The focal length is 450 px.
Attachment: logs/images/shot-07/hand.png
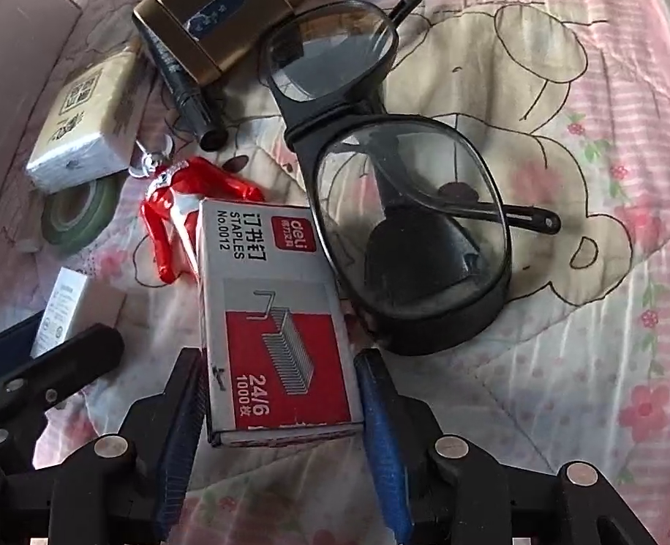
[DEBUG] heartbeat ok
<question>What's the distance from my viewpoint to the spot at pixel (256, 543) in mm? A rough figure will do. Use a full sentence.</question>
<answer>The spot at pixel (256, 543) lies at roughly 126 millimeters from the camera.</answer>
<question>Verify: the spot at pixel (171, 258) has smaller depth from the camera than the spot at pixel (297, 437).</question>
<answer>no</answer>
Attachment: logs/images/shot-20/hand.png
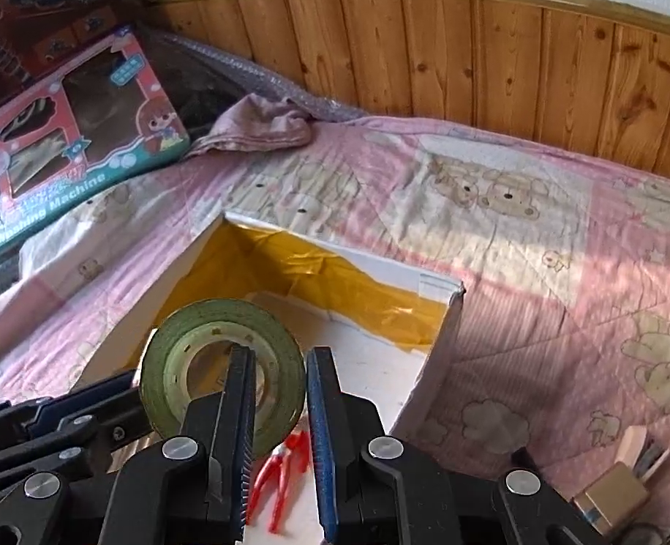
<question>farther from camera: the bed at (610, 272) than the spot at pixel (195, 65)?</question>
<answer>no</answer>
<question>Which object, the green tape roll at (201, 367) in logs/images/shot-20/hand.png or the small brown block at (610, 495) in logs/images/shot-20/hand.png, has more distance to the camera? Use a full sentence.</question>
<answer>Of the green tape roll at (201, 367) in logs/images/shot-20/hand.png and the small brown block at (610, 495) in logs/images/shot-20/hand.png, the one farther from the camera is the small brown block.</answer>
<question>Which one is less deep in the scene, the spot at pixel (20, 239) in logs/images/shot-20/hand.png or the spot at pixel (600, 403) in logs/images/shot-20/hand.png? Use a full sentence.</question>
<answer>Of the spot at pixel (600, 403) in logs/images/shot-20/hand.png and the spot at pixel (20, 239) in logs/images/shot-20/hand.png, the one nearer the lens is the spot at pixel (600, 403) in logs/images/shot-20/hand.png.</answer>
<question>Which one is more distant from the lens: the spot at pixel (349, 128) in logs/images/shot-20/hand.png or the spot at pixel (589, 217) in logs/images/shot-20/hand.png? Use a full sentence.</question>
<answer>Comparing the spot at pixel (349, 128) in logs/images/shot-20/hand.png with the spot at pixel (589, 217) in logs/images/shot-20/hand.png, the object at greater depth is the spot at pixel (349, 128) in logs/images/shot-20/hand.png.</answer>
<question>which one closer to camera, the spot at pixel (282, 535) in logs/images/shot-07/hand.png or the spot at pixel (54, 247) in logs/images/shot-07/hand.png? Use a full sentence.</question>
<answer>Looking at the spot at pixel (282, 535) in logs/images/shot-07/hand.png and the spot at pixel (54, 247) in logs/images/shot-07/hand.png, what sits nearer the lens is the spot at pixel (282, 535) in logs/images/shot-07/hand.png.</answer>
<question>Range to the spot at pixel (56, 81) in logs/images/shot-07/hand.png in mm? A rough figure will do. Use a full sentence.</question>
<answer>The picture puts the spot at pixel (56, 81) in logs/images/shot-07/hand.png at a depth of 253 millimeters.</answer>
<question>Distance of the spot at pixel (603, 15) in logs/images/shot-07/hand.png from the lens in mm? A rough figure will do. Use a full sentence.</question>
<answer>From where the picture was taken, the spot at pixel (603, 15) in logs/images/shot-07/hand.png is about 137 millimeters away.</answer>
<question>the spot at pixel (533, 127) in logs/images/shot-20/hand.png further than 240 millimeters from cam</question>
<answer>yes</answer>
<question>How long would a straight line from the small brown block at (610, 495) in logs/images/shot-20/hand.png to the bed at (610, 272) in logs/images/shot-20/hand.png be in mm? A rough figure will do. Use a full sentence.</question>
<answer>distance from the small brown block at (610, 495) in logs/images/shot-20/hand.png to the bed at (610, 272) in logs/images/shot-20/hand.png is roughly 258 millimeters</answer>
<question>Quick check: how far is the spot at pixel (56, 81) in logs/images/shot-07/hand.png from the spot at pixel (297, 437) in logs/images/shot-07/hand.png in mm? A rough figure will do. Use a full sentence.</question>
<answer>In the real scene, the spot at pixel (56, 81) in logs/images/shot-07/hand.png and the spot at pixel (297, 437) in logs/images/shot-07/hand.png are separated by 294 millimeters, point to point.</answer>
